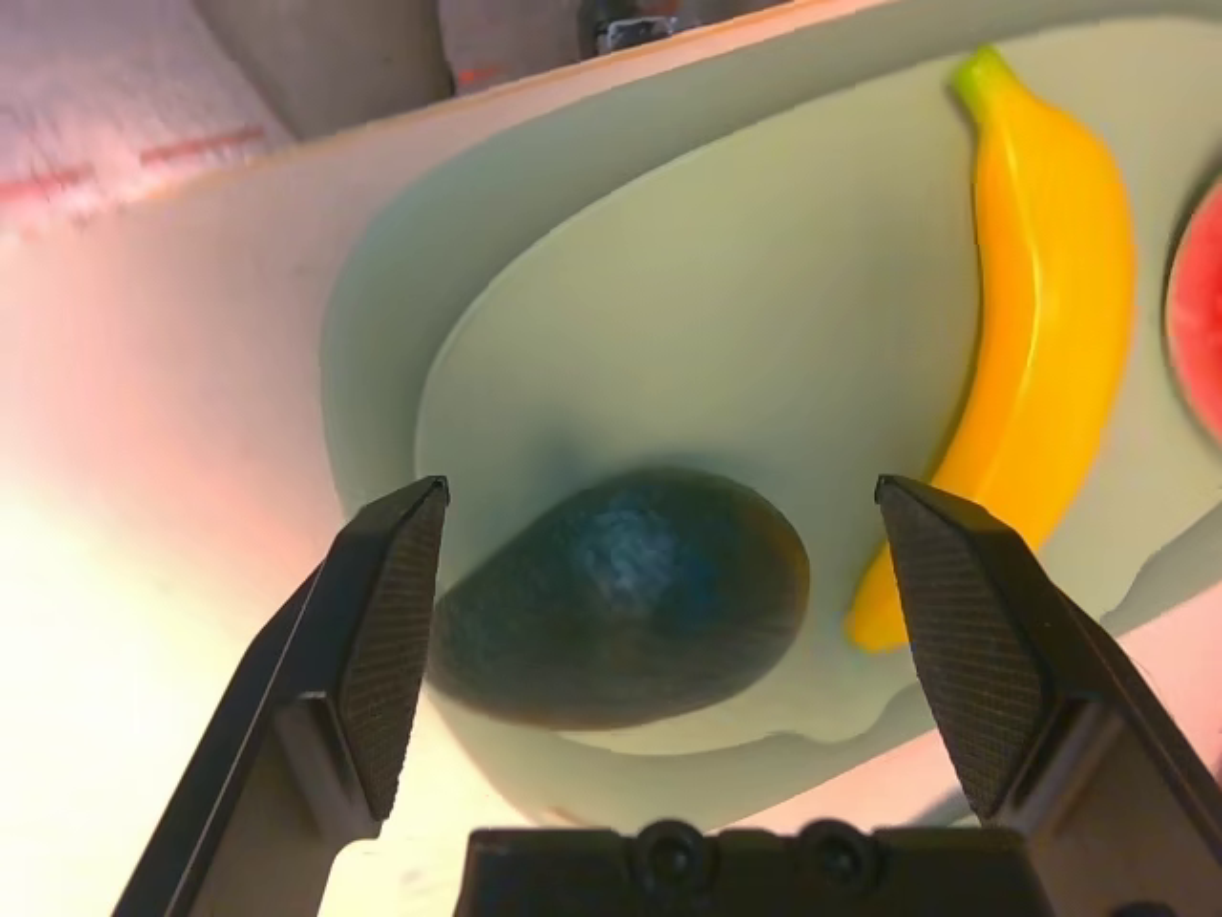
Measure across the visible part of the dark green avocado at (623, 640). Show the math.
Real span: about 5.8 cm
Opposite edges: (583, 492), (646, 722)
Span in pixels = sqrt((646 - 583)^2 + (722 - 492)^2) = 238 px
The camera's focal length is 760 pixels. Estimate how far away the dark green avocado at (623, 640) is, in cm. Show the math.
Distance from the camera = focal length * real span / span in pixels = 760 * 5.8 / 238 = 18.5 cm
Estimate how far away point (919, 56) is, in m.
0.19
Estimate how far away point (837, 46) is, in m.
0.18
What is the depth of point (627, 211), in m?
0.18
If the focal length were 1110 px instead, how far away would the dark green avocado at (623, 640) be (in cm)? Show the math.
Distance from the camera = focal length * real span / span in pixels = 1110 * 5.8 / 238 = 27.1 cm
